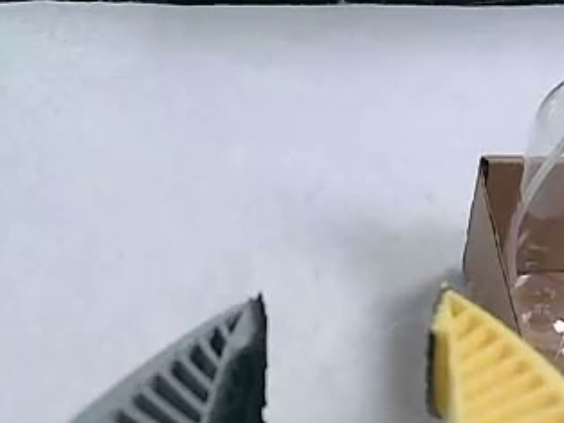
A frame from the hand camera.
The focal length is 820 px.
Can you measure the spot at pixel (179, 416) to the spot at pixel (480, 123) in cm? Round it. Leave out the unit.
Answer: 24
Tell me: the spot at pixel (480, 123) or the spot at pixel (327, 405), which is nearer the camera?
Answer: spot at pixel (327, 405)
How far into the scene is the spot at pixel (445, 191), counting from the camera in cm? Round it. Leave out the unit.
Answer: 29
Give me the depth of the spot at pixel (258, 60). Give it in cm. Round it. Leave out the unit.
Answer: 34
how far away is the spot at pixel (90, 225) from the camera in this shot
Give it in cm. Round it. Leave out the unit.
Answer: 28
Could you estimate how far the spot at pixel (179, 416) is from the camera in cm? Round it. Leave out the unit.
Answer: 10
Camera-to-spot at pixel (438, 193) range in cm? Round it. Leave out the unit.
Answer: 29
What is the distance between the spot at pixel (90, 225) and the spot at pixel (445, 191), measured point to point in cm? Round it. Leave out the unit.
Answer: 12
